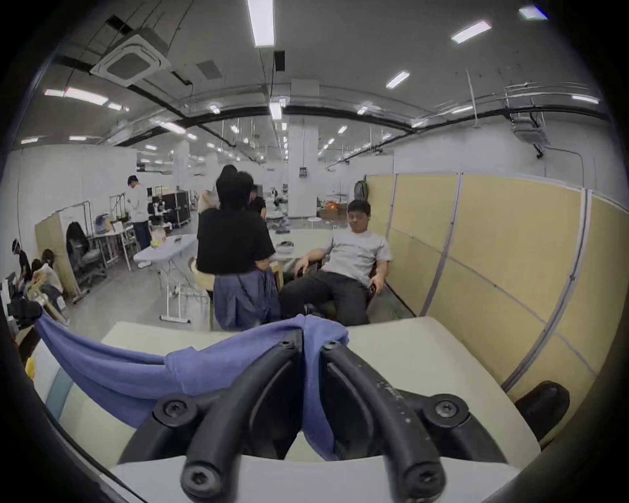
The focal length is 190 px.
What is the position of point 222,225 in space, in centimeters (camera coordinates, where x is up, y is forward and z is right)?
(14.4, 92.5, -49.8)

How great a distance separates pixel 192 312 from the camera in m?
1.566

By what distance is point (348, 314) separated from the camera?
1003 millimetres

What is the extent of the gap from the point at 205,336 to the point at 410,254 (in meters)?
1.842

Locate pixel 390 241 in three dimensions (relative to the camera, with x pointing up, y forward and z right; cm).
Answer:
(13.1, 212.7, 91.7)

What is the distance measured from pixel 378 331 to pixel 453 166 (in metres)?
6.225

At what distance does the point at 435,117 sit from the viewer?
14.462ft

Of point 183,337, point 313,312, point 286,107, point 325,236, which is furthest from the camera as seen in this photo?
point 286,107

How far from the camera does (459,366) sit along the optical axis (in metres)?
0.567

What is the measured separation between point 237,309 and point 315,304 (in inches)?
20.09

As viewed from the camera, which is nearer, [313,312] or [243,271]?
[243,271]

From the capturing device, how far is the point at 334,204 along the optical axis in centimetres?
612.6

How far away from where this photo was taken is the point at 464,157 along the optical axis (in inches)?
154.57

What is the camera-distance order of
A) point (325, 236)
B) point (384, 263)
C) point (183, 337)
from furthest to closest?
point (325, 236), point (384, 263), point (183, 337)

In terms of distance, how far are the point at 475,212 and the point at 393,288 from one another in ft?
4.240

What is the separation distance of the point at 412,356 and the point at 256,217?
1.067 metres

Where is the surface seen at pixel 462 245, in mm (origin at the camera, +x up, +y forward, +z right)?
(48, 1071, 1069)

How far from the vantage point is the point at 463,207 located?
3.432 ft

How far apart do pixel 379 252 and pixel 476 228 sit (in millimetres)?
769

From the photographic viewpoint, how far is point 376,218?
8.184ft

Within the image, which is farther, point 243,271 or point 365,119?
point 365,119

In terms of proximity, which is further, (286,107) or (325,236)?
(286,107)

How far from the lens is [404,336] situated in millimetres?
817
